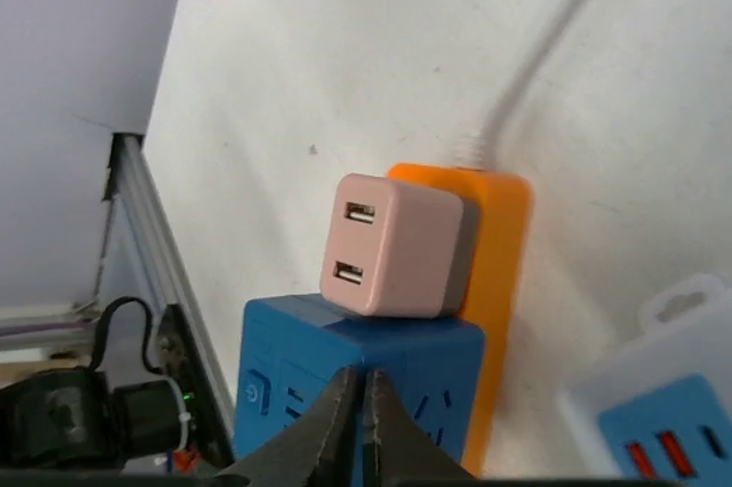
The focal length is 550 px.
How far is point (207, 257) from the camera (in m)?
0.43
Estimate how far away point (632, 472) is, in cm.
14.7
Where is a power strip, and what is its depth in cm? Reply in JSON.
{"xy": [715, 403], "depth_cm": 12.9}
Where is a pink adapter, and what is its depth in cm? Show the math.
Position in the image: (403, 237)
Endpoints: (386, 315), (412, 184)
Apparent size = √((412 - 386)² + (315 - 184)²) = 134 px
True size ≈ 3.7 cm
Distance = focal length · true size / apparent size = 550 · 3.7 / 134 = 15.2 cm
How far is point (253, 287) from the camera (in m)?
0.37
